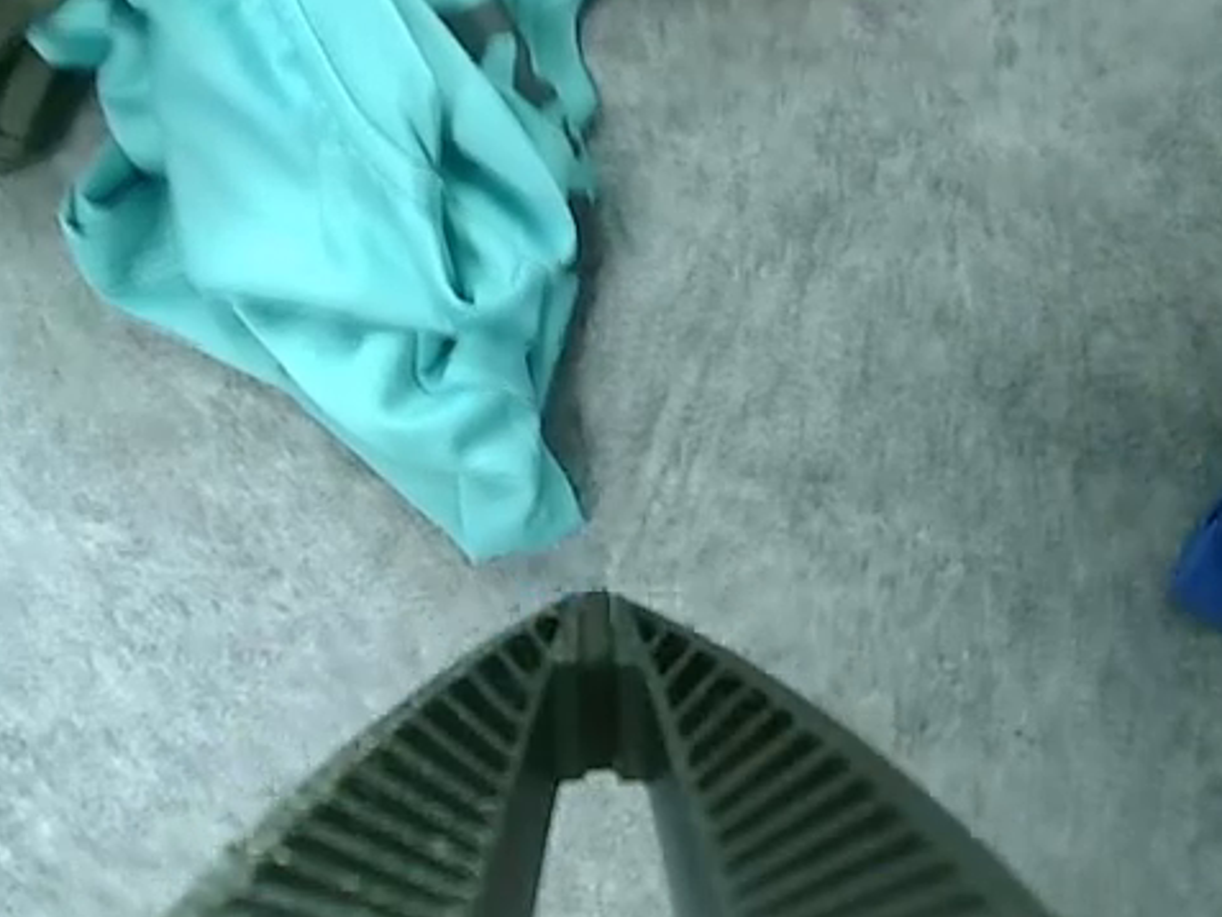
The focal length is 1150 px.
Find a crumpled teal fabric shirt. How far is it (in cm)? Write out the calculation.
Position in the image: (352, 201)
Edge pixels: (85, 172), (591, 194)
Size in the image = sqrt((591 - 85)**2 + (194 - 172)**2) = 506 px
Actual size ~ 11.9 cm
Depth = focal length * actual size / size in the image = 1150 * 11.9 / 506 = 27.0 cm
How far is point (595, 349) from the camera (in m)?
0.289
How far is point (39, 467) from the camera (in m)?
0.294
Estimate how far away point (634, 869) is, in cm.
27.7
